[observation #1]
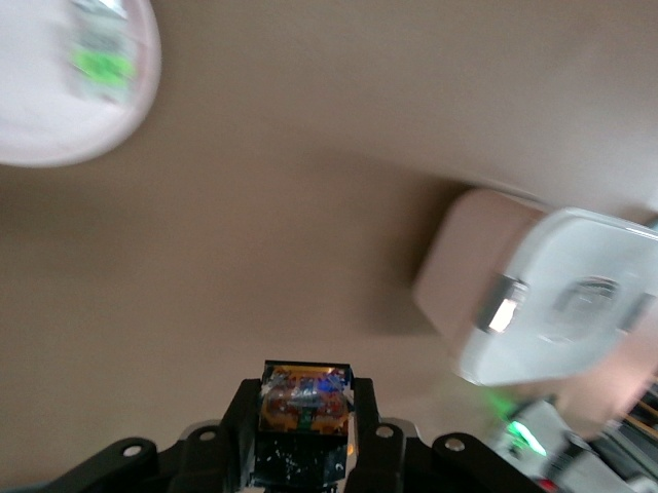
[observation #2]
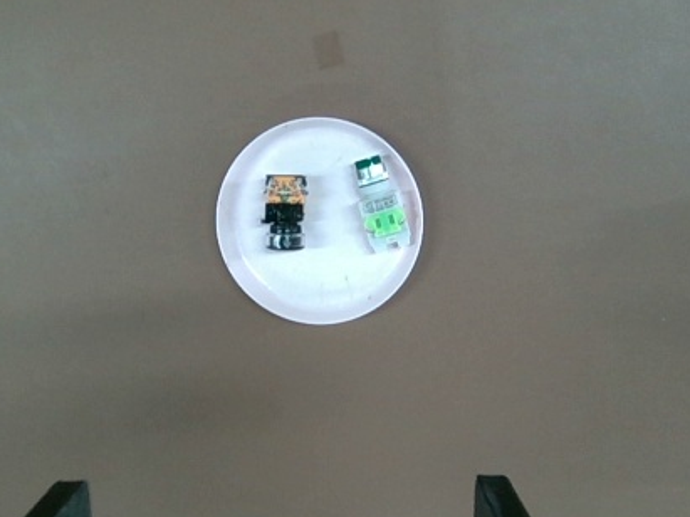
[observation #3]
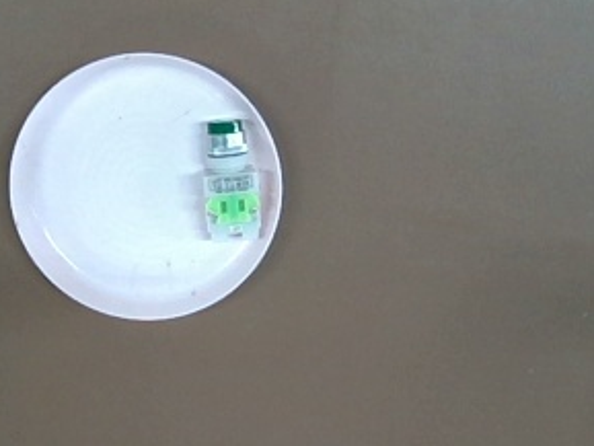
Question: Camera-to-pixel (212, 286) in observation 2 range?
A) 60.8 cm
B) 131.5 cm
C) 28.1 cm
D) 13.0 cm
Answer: A) 60.8 cm

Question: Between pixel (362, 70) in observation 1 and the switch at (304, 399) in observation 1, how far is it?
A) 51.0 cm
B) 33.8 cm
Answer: B) 33.8 cm

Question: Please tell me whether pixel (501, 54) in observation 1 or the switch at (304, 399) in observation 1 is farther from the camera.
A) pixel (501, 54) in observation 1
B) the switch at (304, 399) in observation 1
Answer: A) pixel (501, 54) in observation 1

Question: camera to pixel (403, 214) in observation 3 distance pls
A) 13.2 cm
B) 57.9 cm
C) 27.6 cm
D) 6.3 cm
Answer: B) 57.9 cm

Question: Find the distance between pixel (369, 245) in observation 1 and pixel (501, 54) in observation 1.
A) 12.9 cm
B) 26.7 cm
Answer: B) 26.7 cm

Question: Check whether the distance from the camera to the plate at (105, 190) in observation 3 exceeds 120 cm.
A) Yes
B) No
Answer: B) No

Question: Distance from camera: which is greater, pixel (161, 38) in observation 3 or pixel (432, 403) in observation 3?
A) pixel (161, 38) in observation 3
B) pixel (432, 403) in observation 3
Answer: B) pixel (432, 403) in observation 3

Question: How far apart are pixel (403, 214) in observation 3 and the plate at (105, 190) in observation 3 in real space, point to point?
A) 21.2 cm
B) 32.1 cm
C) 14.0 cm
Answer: A) 21.2 cm

